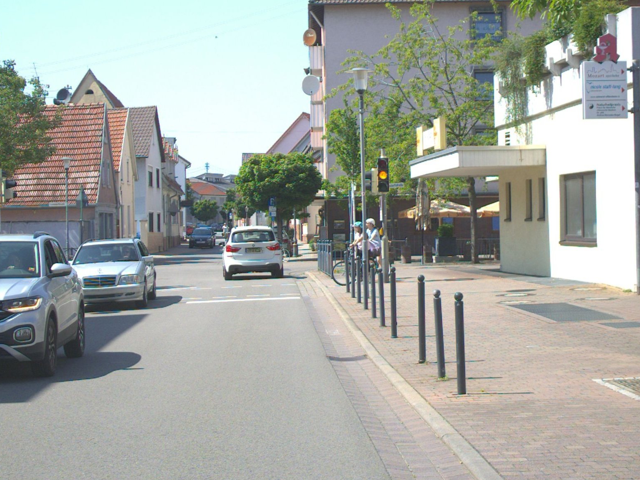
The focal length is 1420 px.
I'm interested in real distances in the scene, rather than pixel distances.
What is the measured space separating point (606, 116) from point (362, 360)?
9.92 m

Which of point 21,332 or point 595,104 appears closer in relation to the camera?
point 21,332

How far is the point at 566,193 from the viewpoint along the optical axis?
107 ft

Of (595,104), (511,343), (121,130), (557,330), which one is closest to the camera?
(511,343)

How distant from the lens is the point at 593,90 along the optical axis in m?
29.8

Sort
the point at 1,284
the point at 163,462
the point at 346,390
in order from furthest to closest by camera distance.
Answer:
1. the point at 1,284
2. the point at 346,390
3. the point at 163,462

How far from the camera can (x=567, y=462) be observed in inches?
360

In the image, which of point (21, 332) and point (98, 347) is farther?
point (98, 347)

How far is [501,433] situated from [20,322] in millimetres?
5889

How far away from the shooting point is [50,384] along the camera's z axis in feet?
48.0

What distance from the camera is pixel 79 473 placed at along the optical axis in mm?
9008

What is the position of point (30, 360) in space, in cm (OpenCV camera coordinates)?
(-300, 124, 1466)

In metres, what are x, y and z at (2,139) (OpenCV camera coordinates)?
(-8.68, -2.73, 38.55)

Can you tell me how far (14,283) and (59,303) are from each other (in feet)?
1.78

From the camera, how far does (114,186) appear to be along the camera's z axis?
66.8 m

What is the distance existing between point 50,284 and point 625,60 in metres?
14.2

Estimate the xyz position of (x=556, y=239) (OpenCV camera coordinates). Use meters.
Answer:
(5.57, -0.01, 33.50)

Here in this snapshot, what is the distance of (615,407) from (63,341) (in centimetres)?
626

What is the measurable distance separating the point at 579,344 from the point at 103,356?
6.09 meters

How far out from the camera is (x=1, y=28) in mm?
39083

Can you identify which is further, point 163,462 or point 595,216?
point 595,216

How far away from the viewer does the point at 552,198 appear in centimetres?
3398

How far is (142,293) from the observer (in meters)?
29.1
